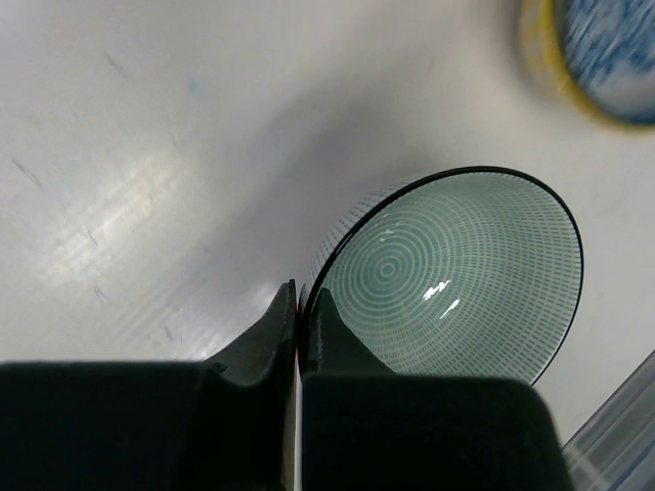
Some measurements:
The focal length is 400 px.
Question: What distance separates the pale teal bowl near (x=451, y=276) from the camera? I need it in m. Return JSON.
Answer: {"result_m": 0.179}

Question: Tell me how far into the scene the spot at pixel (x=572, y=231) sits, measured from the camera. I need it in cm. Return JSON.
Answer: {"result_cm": 14.4}

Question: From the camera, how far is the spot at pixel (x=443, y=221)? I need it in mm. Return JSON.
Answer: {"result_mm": 166}

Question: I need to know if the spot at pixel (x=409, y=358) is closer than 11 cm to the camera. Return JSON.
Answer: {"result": false}

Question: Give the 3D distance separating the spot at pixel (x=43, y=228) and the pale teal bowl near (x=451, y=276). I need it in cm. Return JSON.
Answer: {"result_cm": 18.8}

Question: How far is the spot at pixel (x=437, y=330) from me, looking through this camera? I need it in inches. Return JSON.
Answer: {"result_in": 7.1}

